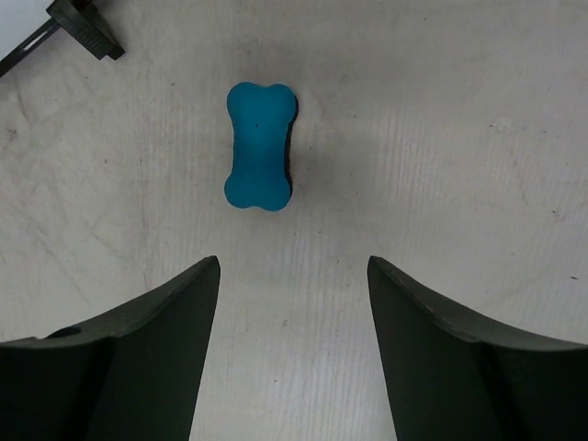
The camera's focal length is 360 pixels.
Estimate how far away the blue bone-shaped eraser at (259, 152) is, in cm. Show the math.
Actual size ≈ 6.8 cm
Endpoints: (256, 206), (263, 87)
Size in the image = √((263 − 256)² + (206 − 87)²) = 119 px
Distance = focal length × actual size / size in the image = 360 × 6.8 / 119 = 20.6 cm
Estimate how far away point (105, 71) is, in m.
0.225
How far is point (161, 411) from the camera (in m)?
0.087
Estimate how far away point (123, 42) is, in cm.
22.0
